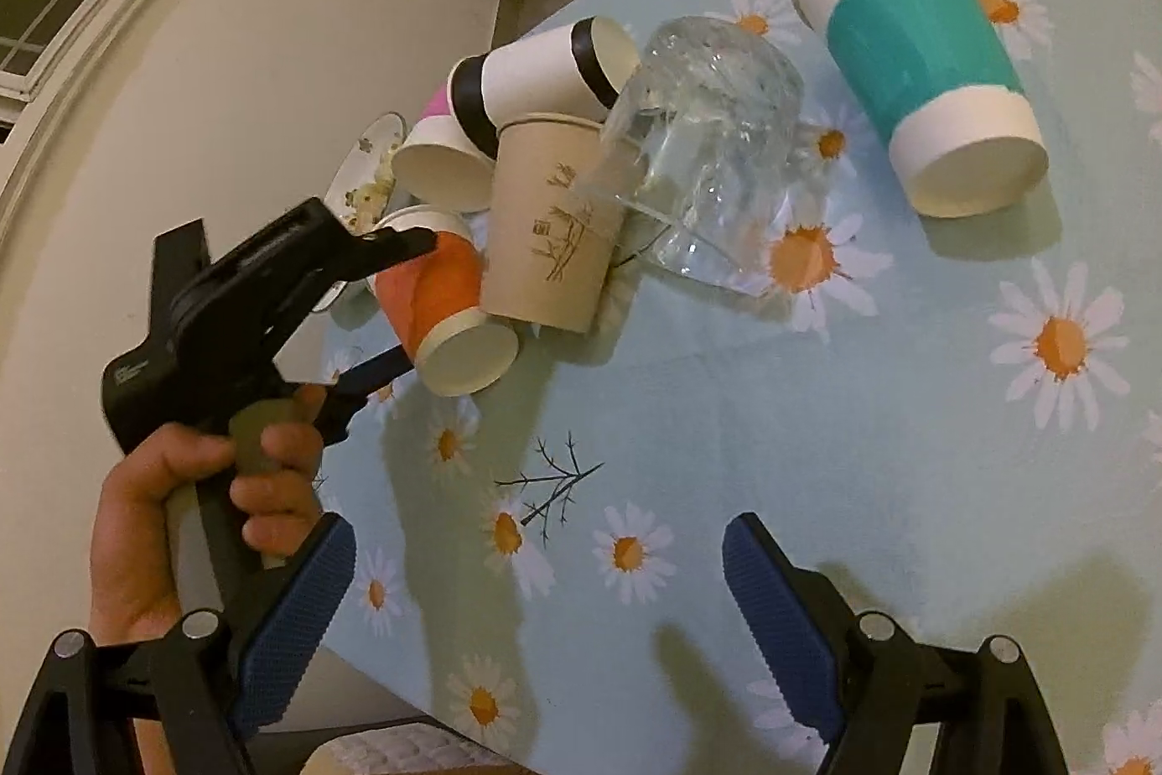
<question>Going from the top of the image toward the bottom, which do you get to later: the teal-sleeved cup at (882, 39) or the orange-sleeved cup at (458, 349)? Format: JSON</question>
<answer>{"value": "the orange-sleeved cup"}</answer>
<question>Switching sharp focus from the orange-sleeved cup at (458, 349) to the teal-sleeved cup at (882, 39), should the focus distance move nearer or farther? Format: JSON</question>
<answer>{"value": "nearer"}</answer>
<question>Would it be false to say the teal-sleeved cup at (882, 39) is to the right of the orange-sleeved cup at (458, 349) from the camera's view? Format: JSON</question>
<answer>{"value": "no"}</answer>
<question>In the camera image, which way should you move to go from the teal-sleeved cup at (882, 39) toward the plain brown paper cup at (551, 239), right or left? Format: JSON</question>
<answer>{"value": "left"}</answer>
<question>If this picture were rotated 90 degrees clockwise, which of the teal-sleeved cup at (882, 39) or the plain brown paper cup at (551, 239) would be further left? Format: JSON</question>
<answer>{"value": "the plain brown paper cup"}</answer>
